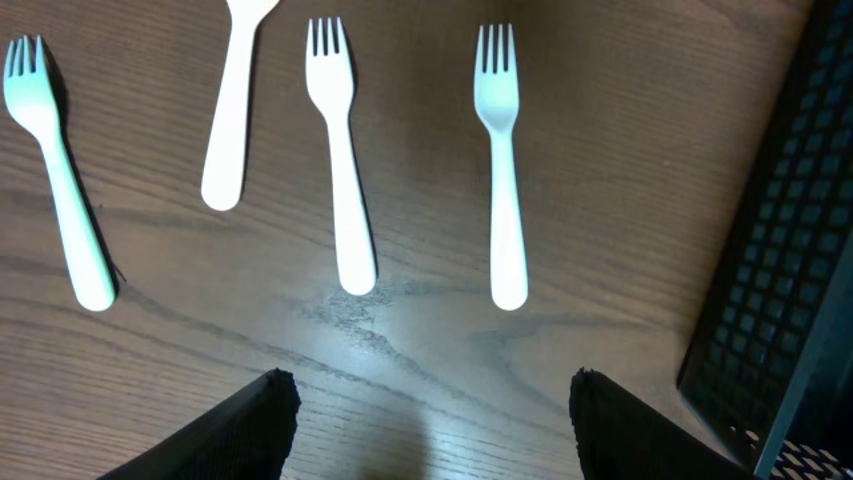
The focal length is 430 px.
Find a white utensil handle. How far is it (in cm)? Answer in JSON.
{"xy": [508, 238], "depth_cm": 25.9}
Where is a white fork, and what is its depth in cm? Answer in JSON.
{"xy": [28, 94], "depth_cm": 23.6}
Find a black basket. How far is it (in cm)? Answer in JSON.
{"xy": [768, 362], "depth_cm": 20.6}
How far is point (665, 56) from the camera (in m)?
0.247
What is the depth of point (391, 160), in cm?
25.4
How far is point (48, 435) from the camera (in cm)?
27.5
